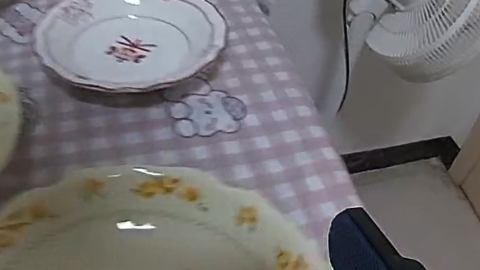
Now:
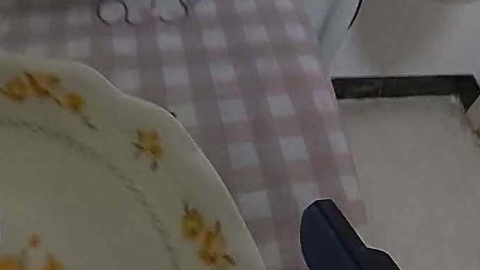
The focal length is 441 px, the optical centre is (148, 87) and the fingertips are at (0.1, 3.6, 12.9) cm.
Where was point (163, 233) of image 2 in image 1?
[264, 269]
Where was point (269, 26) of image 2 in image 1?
[299, 129]
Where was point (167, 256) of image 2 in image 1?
out of view
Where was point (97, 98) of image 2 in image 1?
[207, 189]
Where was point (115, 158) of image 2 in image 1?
[225, 227]
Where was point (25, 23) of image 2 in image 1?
[119, 139]
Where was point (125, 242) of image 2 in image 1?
out of view
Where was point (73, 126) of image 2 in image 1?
[191, 210]
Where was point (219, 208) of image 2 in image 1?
[300, 247]
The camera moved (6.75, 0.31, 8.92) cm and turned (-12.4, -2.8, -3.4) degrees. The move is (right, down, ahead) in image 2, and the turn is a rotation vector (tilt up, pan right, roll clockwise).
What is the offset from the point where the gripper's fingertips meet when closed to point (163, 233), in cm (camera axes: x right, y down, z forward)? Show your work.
Same point in image 1: (264, 269)
Lens distortion: too large to triangulate
Depth ≈ 15.5 cm
Right of the camera ≈ 0.5 cm
Down from the camera ≈ 5.4 cm
Offset = (right, down, depth) - fingertips = (0.5, 5.4, 15.5) - (0.1, 3.6, 12.9) = (0.4, 1.8, 2.6) cm
Would the fingertips close on that exact spot? no
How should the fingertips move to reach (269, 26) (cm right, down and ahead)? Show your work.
Same point in image 1: (299, 129)
Lens distortion: too large to triangulate
Depth ≈ 24.3 cm
Right of the camera ≈ 6.9 cm
Down from the camera ≈ -3.4 cm
Offset = (right, down, depth) - fingertips = (6.9, -3.4, 24.3) - (0.1, 3.6, 12.9) = (6.8, -7.0, 11.4) cm
Would the fingertips close on that exact spot? no
